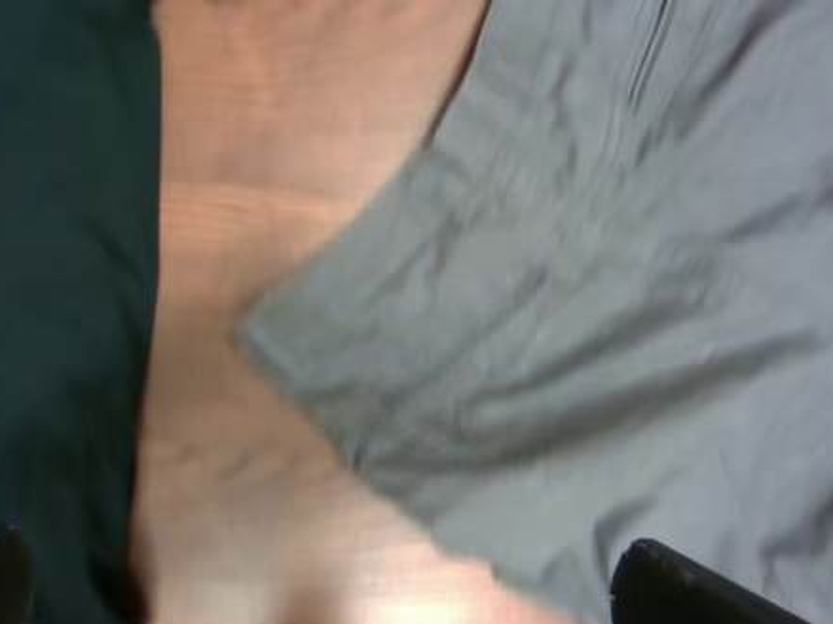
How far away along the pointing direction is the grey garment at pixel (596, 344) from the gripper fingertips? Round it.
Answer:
Around 11 inches to go.
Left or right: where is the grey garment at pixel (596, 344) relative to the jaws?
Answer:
Pretty sure it's right.
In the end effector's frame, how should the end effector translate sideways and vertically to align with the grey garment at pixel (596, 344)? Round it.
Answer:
Go 7 inches to the right and 4 inches down.
